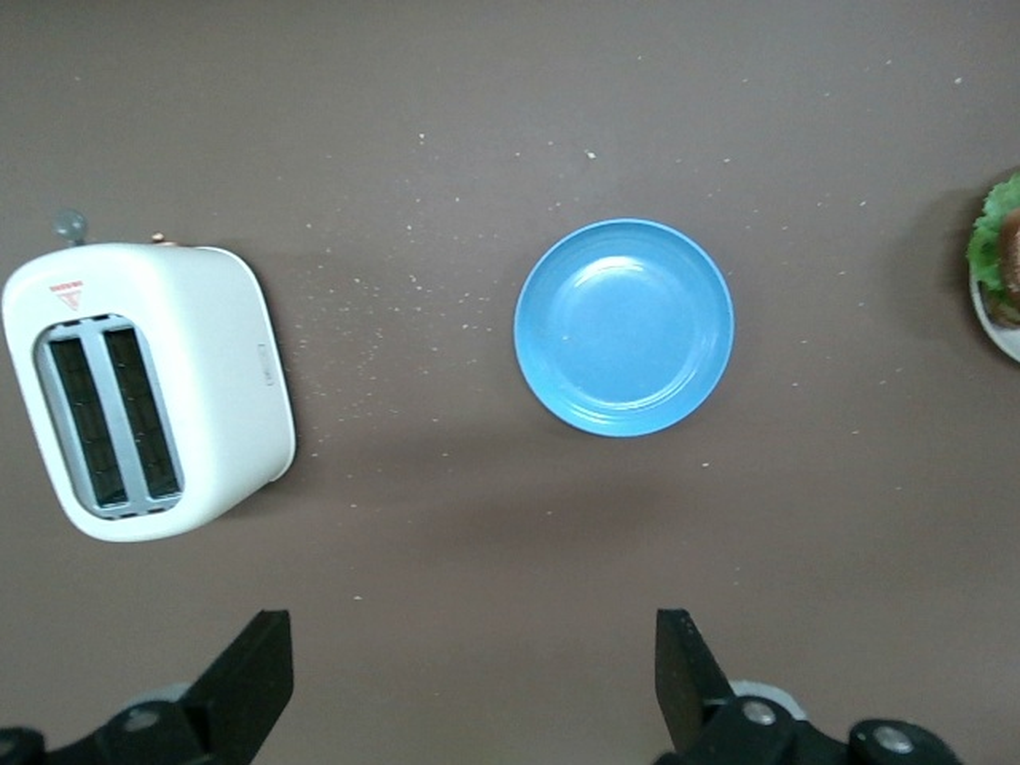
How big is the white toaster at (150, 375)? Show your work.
Physical span ≈ 21.1 cm
Endpoints: (115, 244), (191, 527)
Apparent span = √((191 − 115)² + (527 − 244)²) = 293 px
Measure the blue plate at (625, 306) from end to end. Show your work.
Physical span ≈ 19.7 cm
Endpoints: (515, 327), (733, 327)
Apparent span = 733 − 515 = 218 px
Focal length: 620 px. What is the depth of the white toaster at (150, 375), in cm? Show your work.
Distance = focal length × physical span ÷ apparent span = 620 × 21.1 ÷ 293 = 44.6 cm
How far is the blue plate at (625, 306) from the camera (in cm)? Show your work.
Distance = focal length × physical span ÷ apparent span = 620 × 19.7 ÷ 218 = 56.0 cm
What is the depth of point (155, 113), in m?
0.57
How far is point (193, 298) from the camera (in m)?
0.47
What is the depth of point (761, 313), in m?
0.58
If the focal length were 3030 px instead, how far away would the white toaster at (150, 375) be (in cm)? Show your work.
Distance = focal length × physical span ÷ apparent span = 3030 × 21.1 ÷ 293 = 218.2 cm
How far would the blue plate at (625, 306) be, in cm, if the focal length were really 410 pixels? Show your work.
Distance = focal length × physical span ÷ apparent span = 410 × 19.7 ÷ 218 = 37.1 cm
